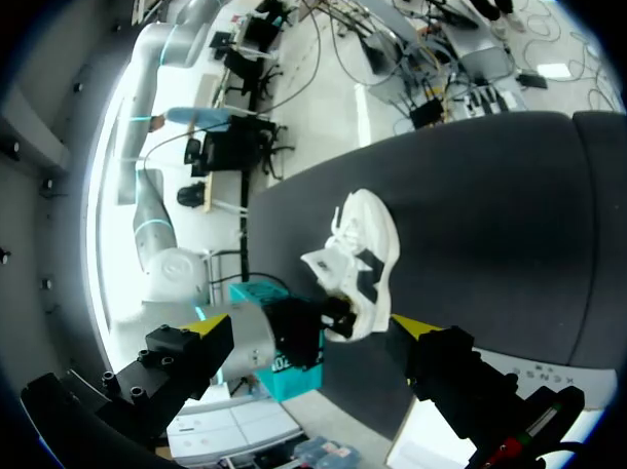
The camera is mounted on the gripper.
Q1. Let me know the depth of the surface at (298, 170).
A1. Approximately 214 centimetres.

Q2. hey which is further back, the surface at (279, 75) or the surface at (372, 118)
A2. The surface at (279, 75) is further away.

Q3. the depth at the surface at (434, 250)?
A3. Roughly 32 centimetres from the viewpoint.

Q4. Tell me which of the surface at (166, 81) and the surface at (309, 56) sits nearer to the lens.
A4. The surface at (309, 56) is closer to the camera.

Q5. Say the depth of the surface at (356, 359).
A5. Its depth is about 46 centimetres.

